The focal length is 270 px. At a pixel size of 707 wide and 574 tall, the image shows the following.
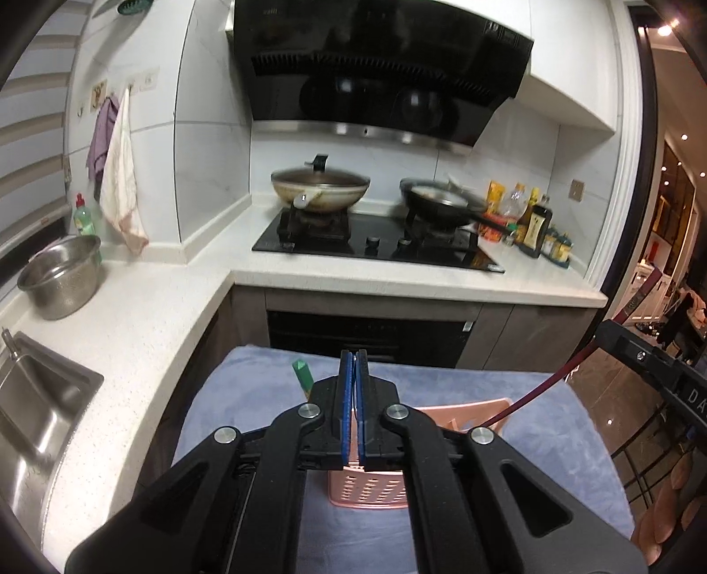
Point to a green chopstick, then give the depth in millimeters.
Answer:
[303, 375], 144 millimeters

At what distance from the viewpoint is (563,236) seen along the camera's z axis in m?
0.919

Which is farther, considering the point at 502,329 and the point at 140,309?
the point at 502,329

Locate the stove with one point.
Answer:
[376, 245]

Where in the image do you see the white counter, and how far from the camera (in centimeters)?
[146, 318], 40.8 centimeters

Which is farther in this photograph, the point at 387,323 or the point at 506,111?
the point at 506,111

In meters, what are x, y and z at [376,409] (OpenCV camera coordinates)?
(0.007, 0.040, 0.082)

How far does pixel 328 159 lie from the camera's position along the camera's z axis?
1.027 m

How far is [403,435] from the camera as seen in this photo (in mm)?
70

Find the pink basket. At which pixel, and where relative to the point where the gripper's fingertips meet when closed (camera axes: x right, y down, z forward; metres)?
[367,488], offset (0.013, 0.160, 0.078)

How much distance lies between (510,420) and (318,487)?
0.319 metres

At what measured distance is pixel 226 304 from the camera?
0.624 m

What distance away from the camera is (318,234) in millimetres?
818

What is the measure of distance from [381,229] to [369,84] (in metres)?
0.532

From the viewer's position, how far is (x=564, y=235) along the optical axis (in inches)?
36.07

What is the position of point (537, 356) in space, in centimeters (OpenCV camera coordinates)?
(71.4, 27.5, 85.9)

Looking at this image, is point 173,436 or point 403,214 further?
point 403,214

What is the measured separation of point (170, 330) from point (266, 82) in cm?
84.3

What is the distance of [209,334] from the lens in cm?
49.5

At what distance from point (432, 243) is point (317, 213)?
0.391 metres

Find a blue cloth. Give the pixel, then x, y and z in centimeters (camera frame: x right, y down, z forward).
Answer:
[248,389], at (-16.9, 16.5, 39.0)

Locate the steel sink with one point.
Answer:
(40, 406)

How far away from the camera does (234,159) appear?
833mm
